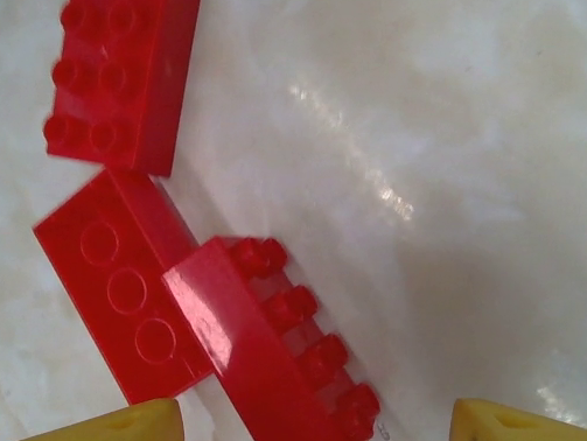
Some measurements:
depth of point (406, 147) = 12.9 centimeters
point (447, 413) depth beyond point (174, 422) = 3.5 centimeters
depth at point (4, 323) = 16.8 centimeters
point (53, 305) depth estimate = 16.2 centimeters
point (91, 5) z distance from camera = 13.8 centimeters
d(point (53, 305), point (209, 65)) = 9.8 centimeters
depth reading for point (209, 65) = 14.8 centimeters
